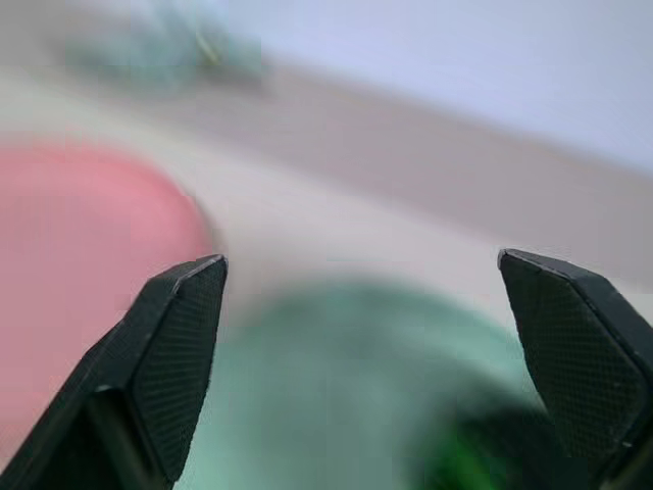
The surface at (211, 283) appears at a camera distance of 3.6 inches.
From the lens, the surface at (216, 247) is about 10.2 inches away.
Between the surface at (540, 280) and the surface at (595, 441), the distance is 1.2 inches.
The distance from the camera to the surface at (595, 441) is 2.6 inches.
